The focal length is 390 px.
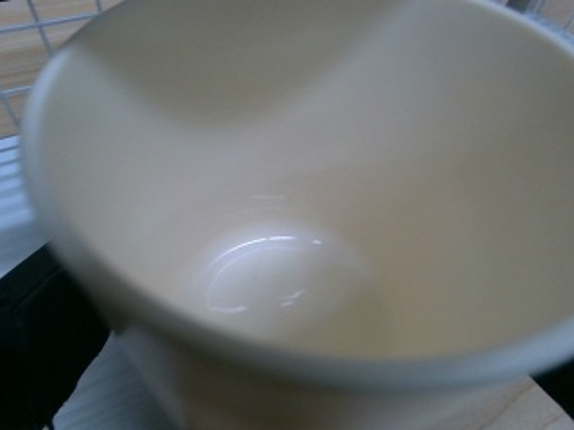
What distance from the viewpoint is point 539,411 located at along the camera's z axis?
13.6 centimetres

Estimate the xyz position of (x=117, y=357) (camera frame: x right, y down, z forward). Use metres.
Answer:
(-0.053, 0.045, 0.117)

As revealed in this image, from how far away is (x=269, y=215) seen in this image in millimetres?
131

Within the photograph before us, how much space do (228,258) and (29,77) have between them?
0.634 ft

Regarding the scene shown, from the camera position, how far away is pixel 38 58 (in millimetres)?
235

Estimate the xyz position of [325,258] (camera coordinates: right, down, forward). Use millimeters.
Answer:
(12, 14, 129)

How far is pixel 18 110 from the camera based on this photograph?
0.203m

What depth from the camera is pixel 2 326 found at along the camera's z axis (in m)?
0.055

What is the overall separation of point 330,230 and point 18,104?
194 mm

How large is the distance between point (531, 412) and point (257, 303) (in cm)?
10.0

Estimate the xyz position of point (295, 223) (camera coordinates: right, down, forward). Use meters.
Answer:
(0.002, 0.003, 0.133)

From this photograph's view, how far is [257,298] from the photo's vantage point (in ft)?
0.383

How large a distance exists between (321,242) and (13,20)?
284 mm

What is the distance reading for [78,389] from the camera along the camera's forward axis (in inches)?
4.34

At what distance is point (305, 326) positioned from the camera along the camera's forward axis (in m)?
0.111

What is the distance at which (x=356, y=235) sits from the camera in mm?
127

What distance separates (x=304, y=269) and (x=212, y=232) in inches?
1.25
